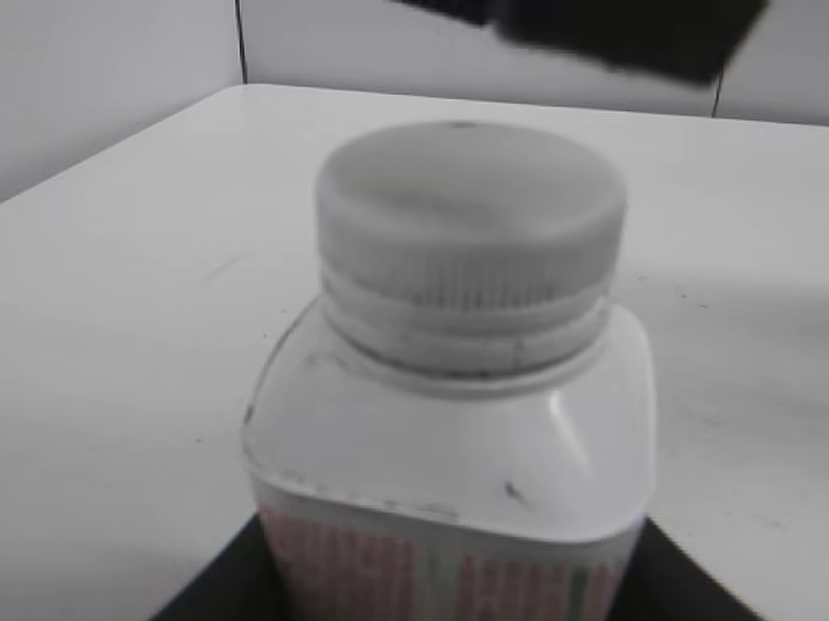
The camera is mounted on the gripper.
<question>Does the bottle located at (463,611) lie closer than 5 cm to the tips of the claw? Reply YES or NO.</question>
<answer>YES</answer>
